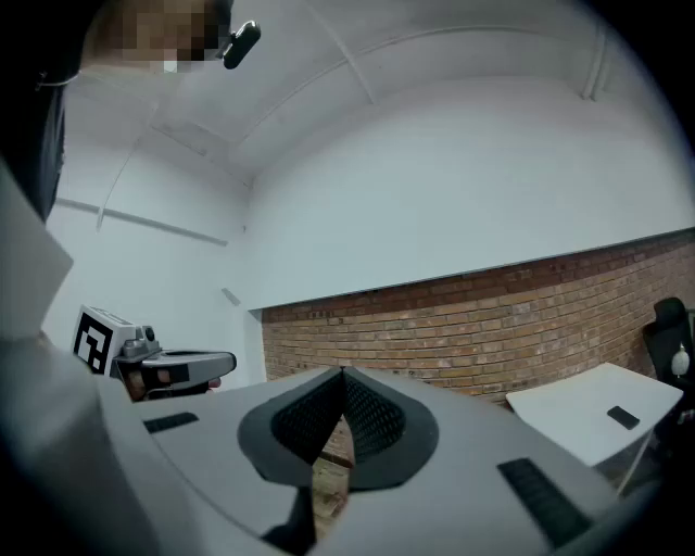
Of the spot at <265, 291> and the spot at <432, 281>, the one nearer the lens is the spot at <432, 281>.
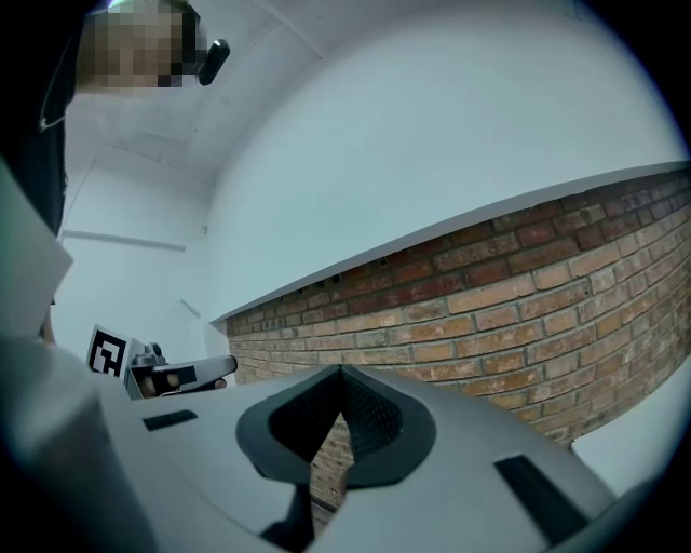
Of the spot at <219, 243> and the spot at <230, 251>, the one nearer the lens is the spot at <230, 251>.
